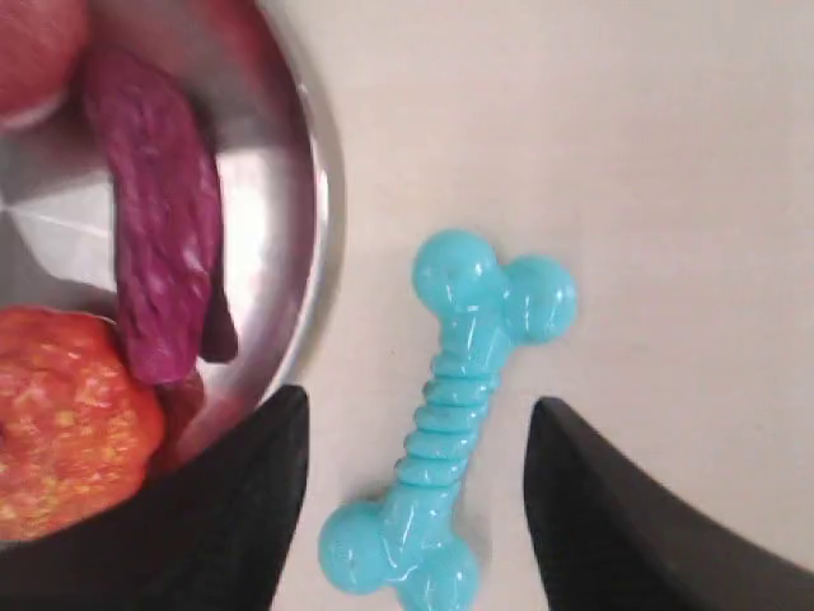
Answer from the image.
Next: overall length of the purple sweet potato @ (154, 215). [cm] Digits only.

11.8

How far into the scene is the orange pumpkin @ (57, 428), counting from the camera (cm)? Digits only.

20.3

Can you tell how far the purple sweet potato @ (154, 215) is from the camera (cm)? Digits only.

21.8

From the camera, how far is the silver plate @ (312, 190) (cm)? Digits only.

24.4

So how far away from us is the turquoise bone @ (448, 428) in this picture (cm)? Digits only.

22.6

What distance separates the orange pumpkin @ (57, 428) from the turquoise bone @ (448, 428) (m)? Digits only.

0.129

